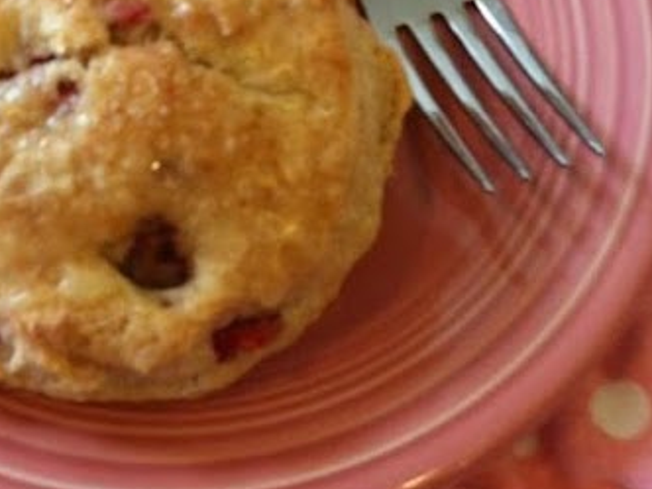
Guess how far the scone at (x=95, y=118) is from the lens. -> 17.0 inches
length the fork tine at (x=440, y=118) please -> 1.5 inches
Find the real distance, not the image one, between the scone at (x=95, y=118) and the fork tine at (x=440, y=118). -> 3.1 inches
